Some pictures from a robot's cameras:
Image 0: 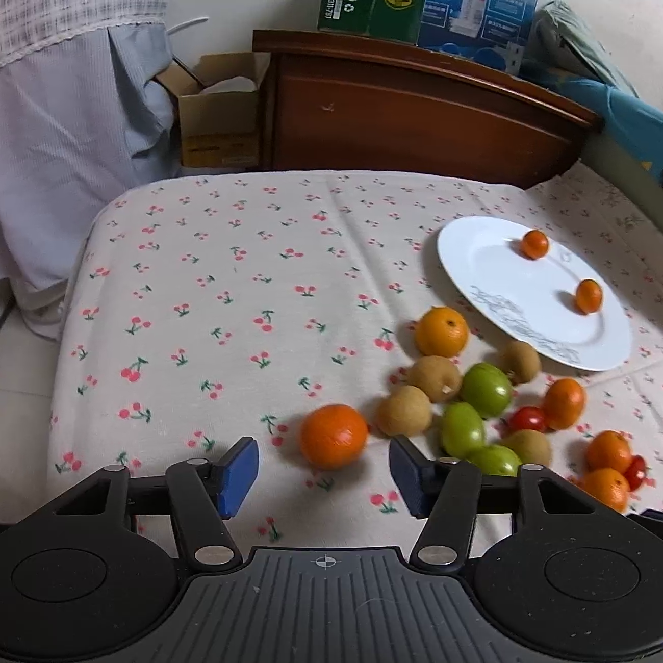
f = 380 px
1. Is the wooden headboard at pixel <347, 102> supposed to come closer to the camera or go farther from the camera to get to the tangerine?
Closer
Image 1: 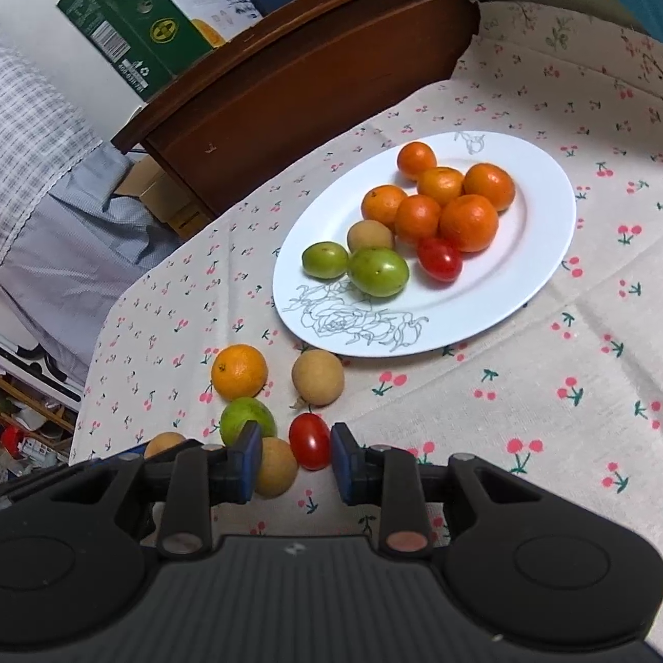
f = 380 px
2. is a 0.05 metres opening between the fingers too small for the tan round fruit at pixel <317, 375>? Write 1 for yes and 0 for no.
0
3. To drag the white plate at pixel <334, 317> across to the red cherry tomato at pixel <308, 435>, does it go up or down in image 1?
Down
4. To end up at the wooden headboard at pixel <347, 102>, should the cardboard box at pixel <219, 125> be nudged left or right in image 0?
Right
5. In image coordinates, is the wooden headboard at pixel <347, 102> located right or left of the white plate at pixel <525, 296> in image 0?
Left
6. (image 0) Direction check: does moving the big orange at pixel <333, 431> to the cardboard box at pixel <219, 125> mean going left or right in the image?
Left
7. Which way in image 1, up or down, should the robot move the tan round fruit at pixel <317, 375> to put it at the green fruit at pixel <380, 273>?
Up
